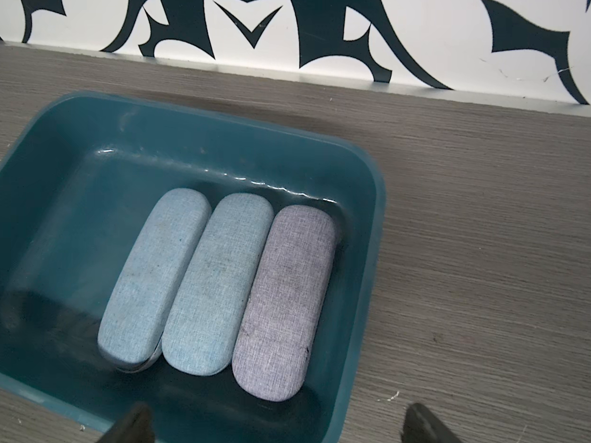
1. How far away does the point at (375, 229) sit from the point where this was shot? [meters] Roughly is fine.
Approximately 0.25 m.
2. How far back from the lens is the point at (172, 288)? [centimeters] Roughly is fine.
The depth is 27 cm.
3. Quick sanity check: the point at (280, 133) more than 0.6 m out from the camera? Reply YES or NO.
NO
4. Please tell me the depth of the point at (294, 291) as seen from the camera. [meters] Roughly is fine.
0.25 m from the camera.
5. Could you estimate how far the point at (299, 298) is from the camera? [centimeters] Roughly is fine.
It's about 25 cm away.
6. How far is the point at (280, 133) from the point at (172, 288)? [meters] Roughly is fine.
The distance is about 0.16 m.
